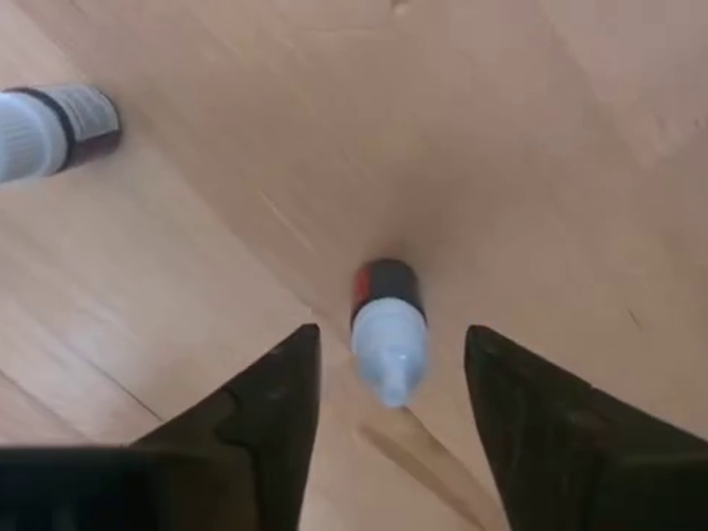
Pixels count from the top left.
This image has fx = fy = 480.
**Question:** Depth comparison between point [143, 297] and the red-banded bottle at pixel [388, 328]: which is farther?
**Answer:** Looks like point [143, 297].

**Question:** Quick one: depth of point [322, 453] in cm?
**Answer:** Estimated at 16.9 centimeters.

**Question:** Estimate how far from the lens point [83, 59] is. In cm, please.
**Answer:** 12.0 centimeters from the camera.

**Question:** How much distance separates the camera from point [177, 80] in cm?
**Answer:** Approximately 12.1 centimeters.

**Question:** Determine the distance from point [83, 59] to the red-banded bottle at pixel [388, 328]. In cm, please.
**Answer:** Roughly 10.1 centimeters in a straight line.

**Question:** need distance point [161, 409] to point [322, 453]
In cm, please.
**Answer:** About 5.8 centimeters, straight-line.

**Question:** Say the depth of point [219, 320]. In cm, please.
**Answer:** That's 14.9 centimeters.

